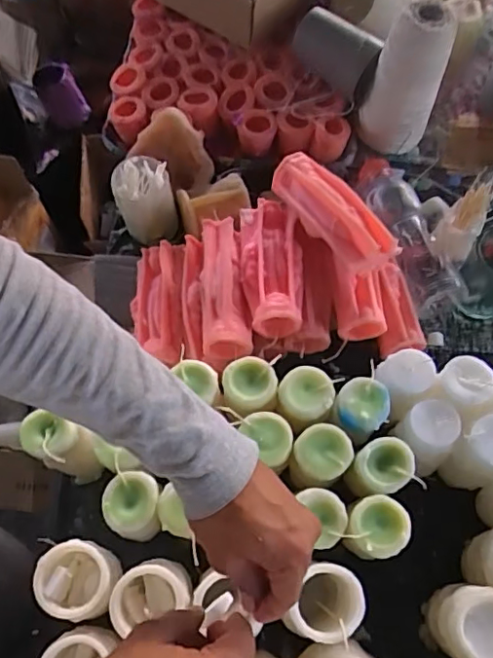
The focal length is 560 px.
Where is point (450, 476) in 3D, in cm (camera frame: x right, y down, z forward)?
(20.4, 14.8, 55.6)

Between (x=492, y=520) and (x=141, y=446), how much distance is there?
36.8cm

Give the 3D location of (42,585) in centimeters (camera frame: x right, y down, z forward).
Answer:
(-16.4, 20.7, 44.0)

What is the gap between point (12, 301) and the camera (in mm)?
343

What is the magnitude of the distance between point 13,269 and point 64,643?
0.298 metres

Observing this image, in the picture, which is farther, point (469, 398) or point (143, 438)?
point (469, 398)

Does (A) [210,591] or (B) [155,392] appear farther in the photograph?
(A) [210,591]

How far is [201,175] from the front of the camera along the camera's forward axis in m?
0.728

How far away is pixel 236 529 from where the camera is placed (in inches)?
14.37

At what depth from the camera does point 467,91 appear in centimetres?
85.0

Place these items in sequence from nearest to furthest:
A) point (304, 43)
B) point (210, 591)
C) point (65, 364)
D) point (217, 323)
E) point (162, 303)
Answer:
point (65, 364) → point (210, 591) → point (217, 323) → point (162, 303) → point (304, 43)

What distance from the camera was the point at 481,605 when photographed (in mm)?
442

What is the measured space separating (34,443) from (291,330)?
0.273 meters

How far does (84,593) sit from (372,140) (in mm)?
646

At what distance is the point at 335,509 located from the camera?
18.62 inches

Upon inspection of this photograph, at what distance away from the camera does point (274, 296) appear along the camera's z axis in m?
0.572

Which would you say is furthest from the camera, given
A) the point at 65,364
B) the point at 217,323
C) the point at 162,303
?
the point at 162,303

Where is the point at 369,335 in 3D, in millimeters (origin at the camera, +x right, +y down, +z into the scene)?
(132, 7, 604)

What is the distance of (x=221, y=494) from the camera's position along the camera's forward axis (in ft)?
1.195

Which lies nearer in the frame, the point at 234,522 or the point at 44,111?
the point at 234,522

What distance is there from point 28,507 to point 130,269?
423 millimetres

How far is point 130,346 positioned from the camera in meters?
0.381

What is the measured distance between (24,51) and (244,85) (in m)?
0.900
